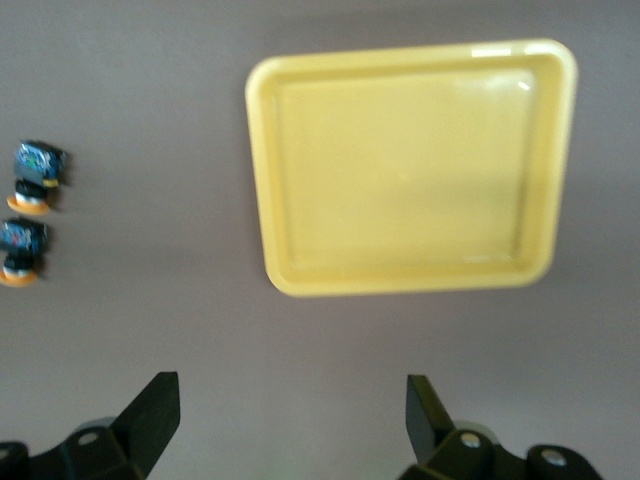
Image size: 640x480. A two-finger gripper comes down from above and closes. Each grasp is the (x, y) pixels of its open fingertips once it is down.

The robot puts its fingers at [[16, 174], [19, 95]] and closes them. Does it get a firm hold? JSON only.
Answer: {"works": false, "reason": "slips"}

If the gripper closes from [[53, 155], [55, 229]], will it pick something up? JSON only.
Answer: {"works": false, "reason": "finger_hits_object"}

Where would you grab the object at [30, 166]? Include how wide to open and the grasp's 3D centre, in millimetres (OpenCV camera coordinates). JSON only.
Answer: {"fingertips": [[43, 215], [50, 141]], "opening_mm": 90, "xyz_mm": [-322, -72, 448]}

